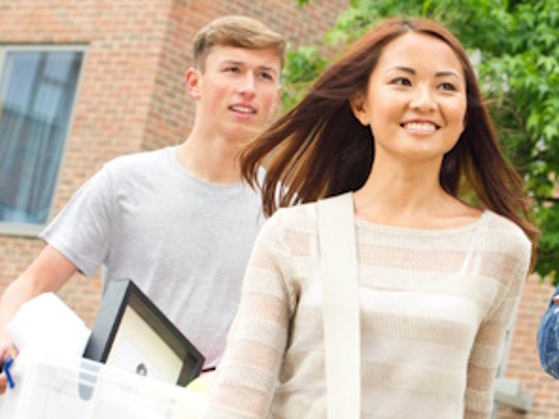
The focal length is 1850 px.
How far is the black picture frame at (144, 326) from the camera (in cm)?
447.7
